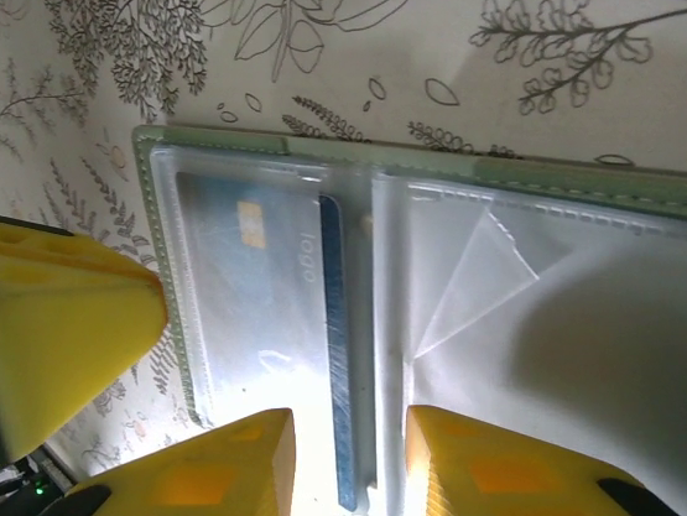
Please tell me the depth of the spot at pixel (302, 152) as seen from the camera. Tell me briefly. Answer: The spot at pixel (302, 152) sits 10.4 cm from the camera.
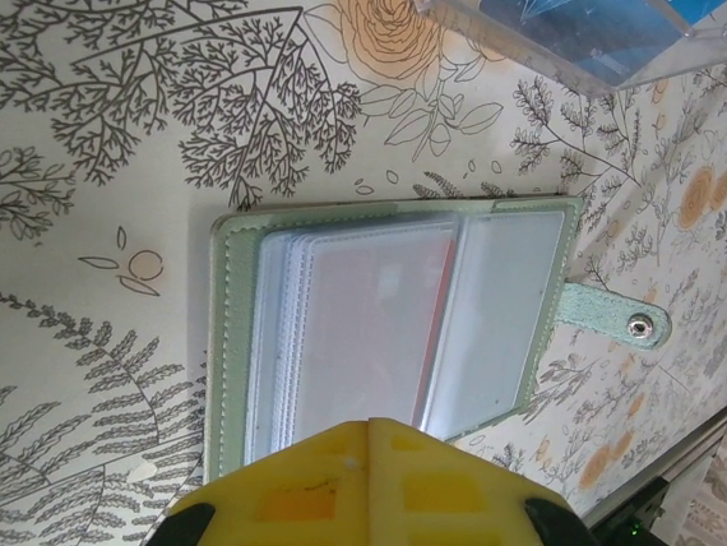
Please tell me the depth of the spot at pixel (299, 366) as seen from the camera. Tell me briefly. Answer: The spot at pixel (299, 366) sits 13.4 cm from the camera.
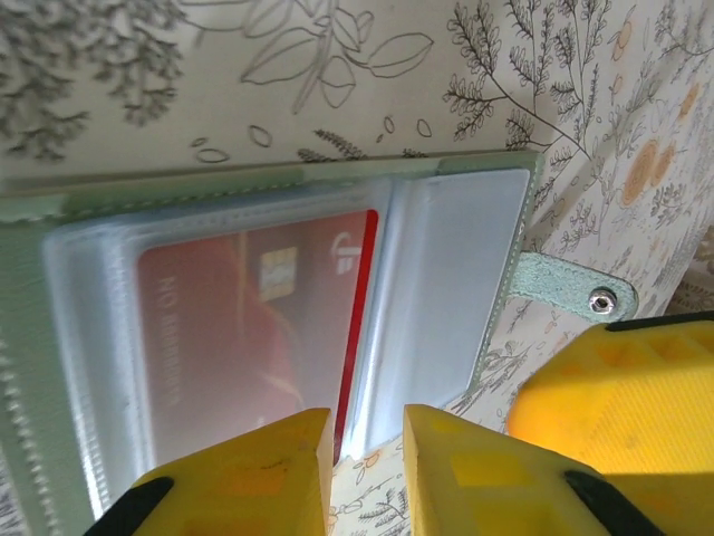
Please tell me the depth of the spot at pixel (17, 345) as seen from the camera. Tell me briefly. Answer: The spot at pixel (17, 345) sits 6.8 cm from the camera.
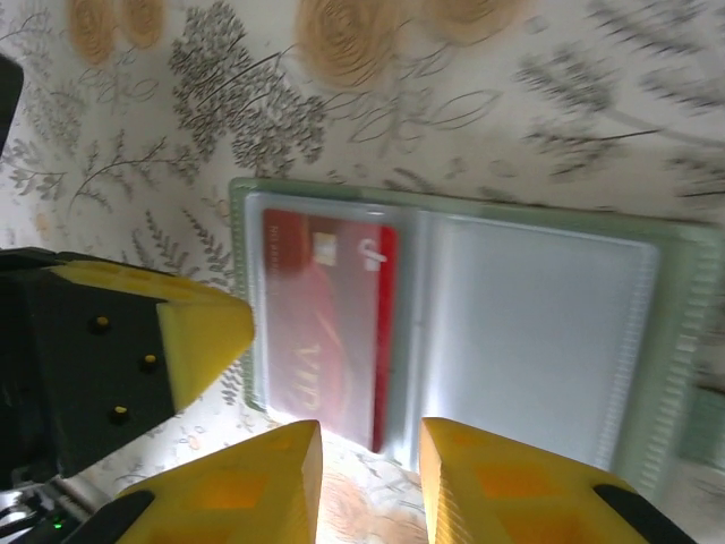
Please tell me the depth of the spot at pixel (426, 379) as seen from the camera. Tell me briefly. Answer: The spot at pixel (426, 379) sits 14.8 cm from the camera.
